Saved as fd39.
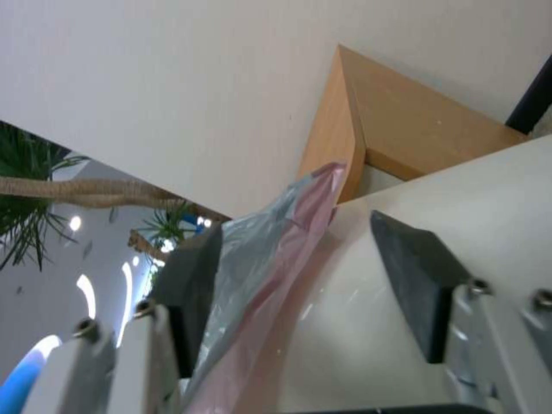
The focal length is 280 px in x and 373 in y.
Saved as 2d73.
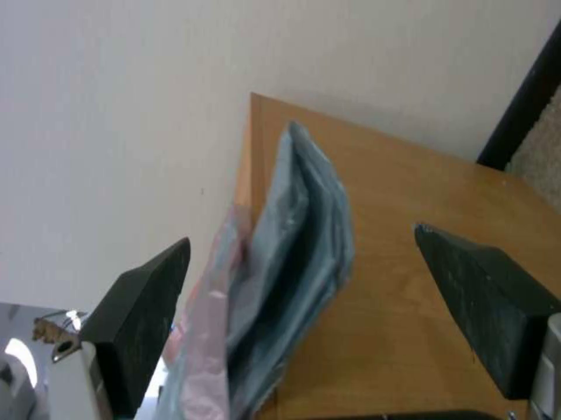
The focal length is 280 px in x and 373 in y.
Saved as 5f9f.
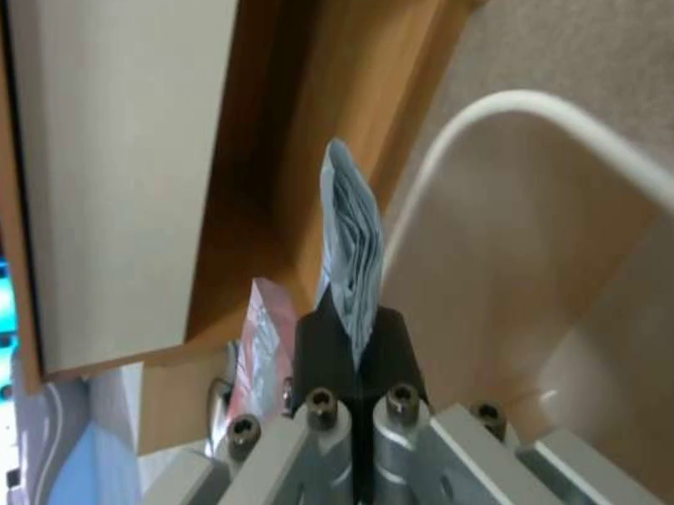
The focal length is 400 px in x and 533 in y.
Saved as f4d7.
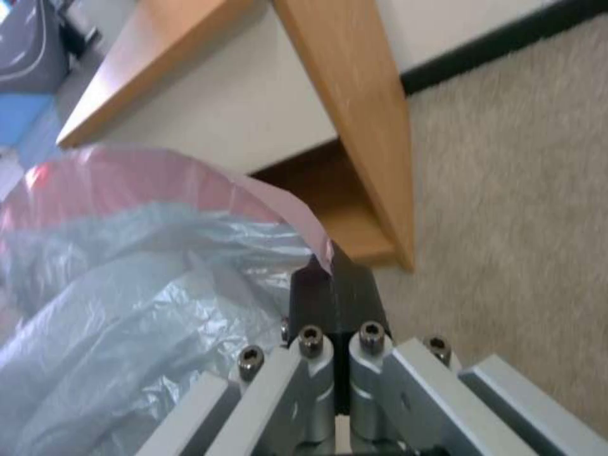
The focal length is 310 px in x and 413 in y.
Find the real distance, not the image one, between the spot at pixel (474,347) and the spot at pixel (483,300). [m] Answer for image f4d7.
0.059 meters
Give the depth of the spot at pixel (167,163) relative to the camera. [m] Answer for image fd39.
It's roughly 0.740 meters from the lens.
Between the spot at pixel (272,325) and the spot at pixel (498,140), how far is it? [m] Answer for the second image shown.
It's about 0.501 meters.
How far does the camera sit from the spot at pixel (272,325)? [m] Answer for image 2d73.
That's 0.119 meters.
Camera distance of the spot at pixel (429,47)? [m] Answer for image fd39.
The camera is 0.552 meters from the spot at pixel (429,47).
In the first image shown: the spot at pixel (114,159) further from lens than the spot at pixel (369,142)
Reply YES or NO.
YES
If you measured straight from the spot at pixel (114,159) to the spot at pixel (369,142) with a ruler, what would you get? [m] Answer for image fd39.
My estimate is 0.707 meters.
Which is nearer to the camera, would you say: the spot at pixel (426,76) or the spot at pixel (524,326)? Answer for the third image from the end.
the spot at pixel (524,326)
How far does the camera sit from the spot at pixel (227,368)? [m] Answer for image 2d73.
It's about 0.128 meters away.
